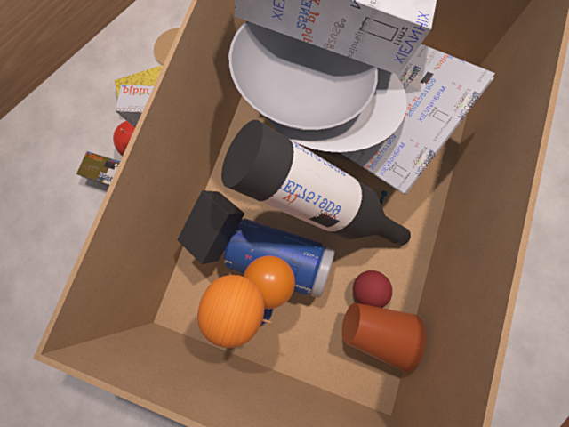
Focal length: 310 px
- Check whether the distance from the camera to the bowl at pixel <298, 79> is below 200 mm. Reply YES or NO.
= NO.
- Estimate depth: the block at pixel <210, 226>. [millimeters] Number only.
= 414
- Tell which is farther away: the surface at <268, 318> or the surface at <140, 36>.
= surface at <140, 36>
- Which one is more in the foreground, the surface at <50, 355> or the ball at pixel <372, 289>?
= surface at <50, 355>
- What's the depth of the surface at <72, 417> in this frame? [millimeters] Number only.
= 494
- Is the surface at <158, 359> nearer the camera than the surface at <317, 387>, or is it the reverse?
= surface at <158, 359>
